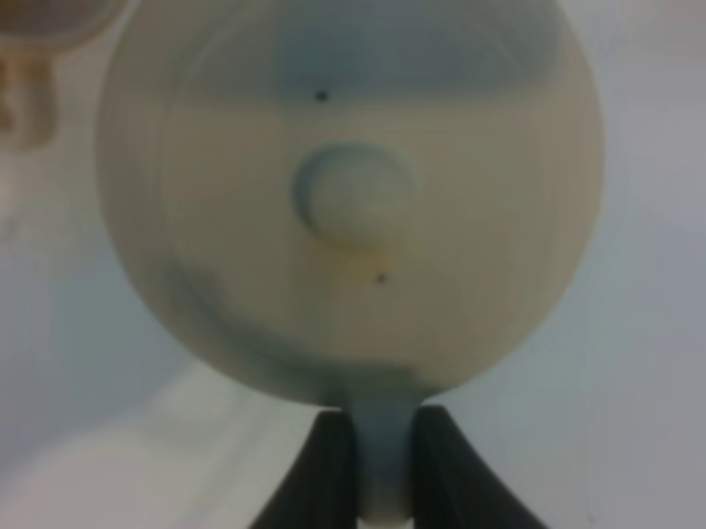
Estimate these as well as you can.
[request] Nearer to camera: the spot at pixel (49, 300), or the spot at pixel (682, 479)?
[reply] The spot at pixel (49, 300)
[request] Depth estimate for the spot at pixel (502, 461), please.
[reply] Around 295 mm
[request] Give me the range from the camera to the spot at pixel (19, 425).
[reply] Around 188 mm
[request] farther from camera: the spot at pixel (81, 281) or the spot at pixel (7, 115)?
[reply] The spot at pixel (81, 281)
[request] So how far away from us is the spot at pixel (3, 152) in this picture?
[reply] Around 165 mm
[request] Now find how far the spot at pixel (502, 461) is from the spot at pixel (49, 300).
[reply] Around 199 mm
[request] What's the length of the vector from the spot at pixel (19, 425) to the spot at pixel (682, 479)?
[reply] Around 269 mm
